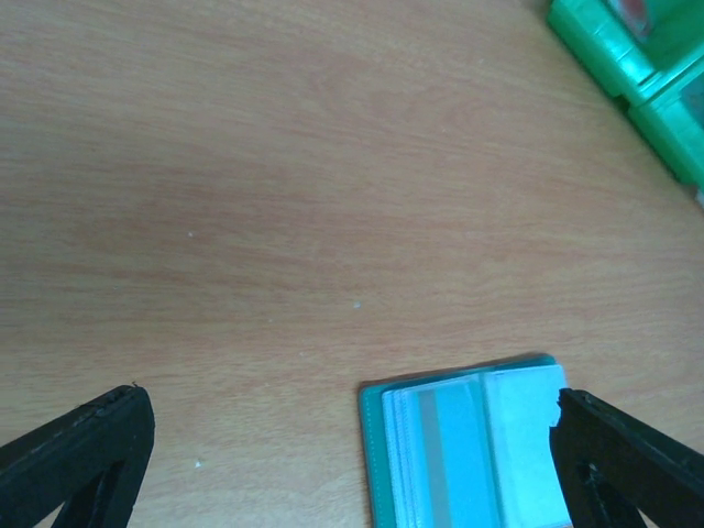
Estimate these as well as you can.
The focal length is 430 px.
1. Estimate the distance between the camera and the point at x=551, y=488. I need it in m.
0.27 metres.
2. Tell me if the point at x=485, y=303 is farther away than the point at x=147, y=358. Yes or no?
Yes.
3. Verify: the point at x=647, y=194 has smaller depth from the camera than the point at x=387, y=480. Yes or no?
No.
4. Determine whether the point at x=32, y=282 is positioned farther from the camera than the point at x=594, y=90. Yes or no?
No.
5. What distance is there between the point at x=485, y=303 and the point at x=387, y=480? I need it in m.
0.13 metres.
